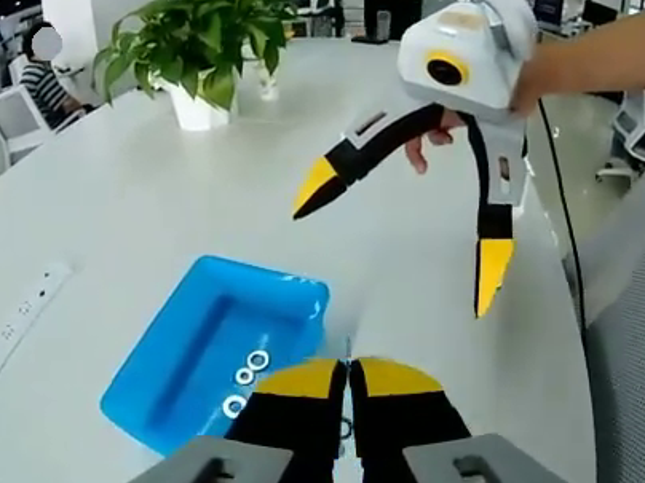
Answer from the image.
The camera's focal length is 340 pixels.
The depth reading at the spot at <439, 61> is 6.3in.
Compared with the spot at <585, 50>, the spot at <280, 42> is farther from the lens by 14.1in.
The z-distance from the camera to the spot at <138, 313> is 11.9in.
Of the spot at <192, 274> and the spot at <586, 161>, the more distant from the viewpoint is the spot at <586, 161>.
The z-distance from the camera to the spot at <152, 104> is 32.1in.
